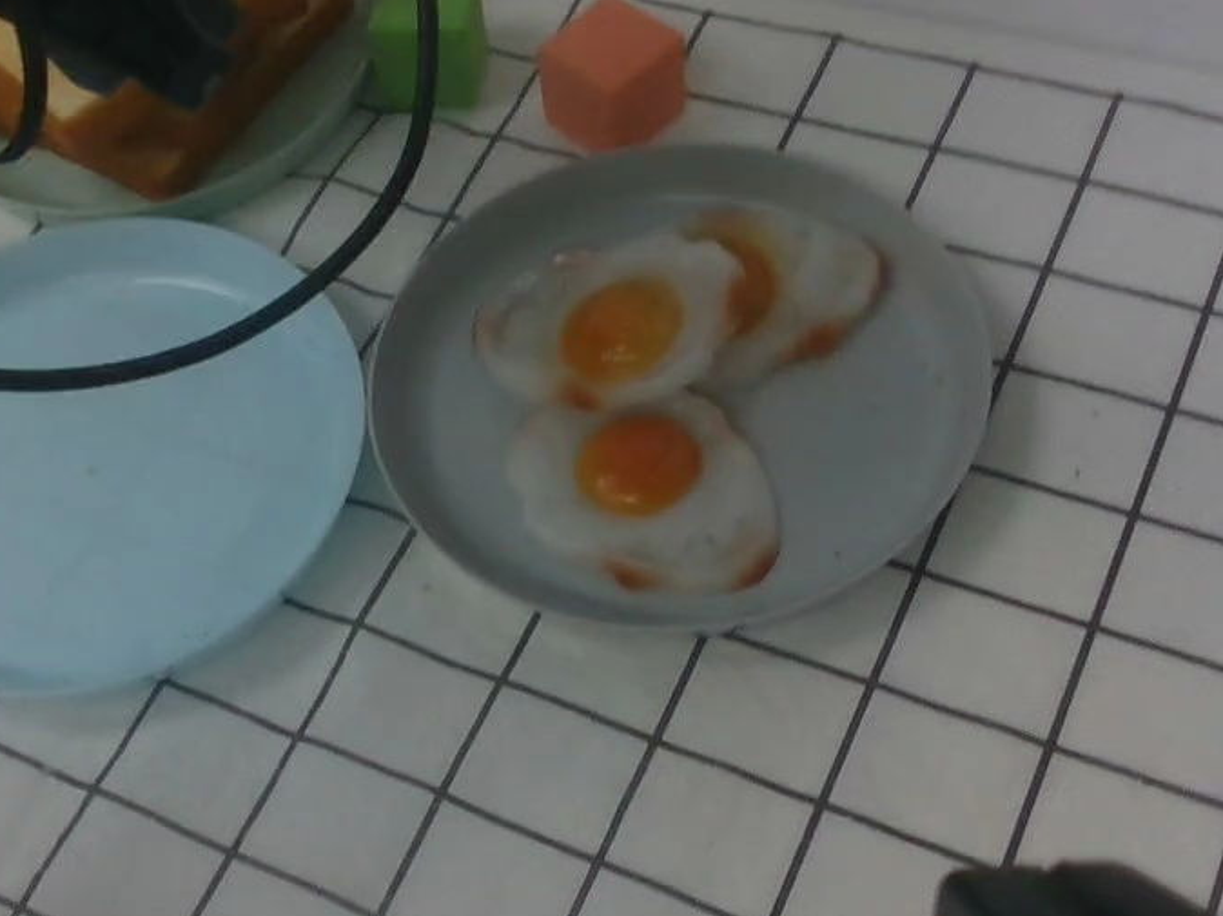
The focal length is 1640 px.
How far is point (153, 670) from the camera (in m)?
0.487
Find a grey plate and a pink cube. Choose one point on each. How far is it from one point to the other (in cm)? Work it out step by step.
Grey plate: pixel (857, 423), depth ≈ 50.1 cm
Pink cube: pixel (616, 55), depth ≈ 55.5 cm
Gap in the image plane ≈ 14.5 cm
Depth gap = 55.5 − 50.1 = 5.4 cm
Distance = √(gap in the image plane² + depth gap²) = √(14.5² + 5.4²) = 15.5 cm
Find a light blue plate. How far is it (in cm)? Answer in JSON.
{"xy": [58, 535], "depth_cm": 53.6}
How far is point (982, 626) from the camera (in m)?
0.463
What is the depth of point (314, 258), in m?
0.579
